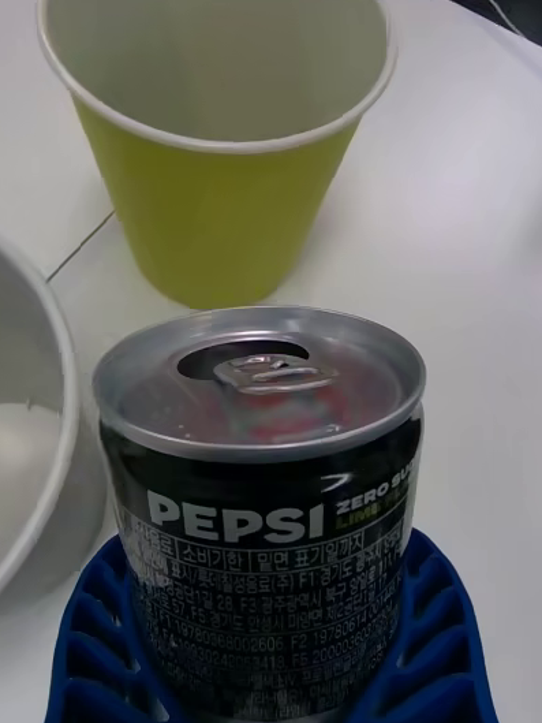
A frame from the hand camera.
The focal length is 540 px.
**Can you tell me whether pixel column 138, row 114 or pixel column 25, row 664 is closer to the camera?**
Going with pixel column 25, row 664.

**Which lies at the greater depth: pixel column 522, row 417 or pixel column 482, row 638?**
Pixel column 522, row 417 is the more distant one.

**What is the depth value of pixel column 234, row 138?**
Close to 47.7 centimetres.

